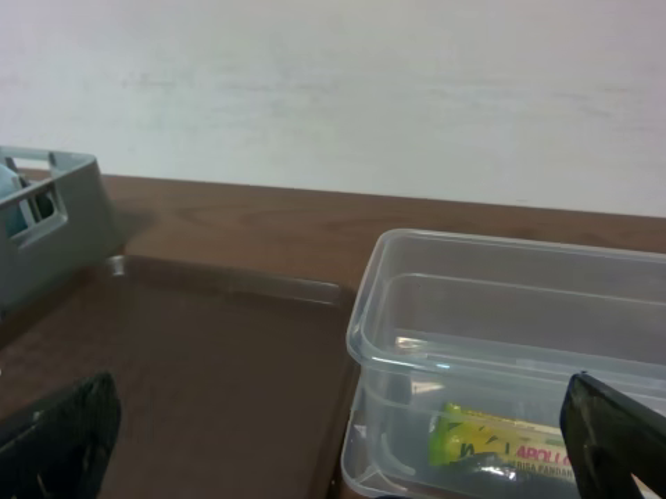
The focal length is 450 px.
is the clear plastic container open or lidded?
open, no lid
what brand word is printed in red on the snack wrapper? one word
Apollo
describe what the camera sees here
A clear plastic container holding a yellow-green wrapped snack sits on a brown surface beside a dark brown tray, with a grey basket at the left, a pale wall behind and black gripper fingers at the bottom edges.
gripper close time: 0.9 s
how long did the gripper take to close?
0.9 s
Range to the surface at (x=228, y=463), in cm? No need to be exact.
27
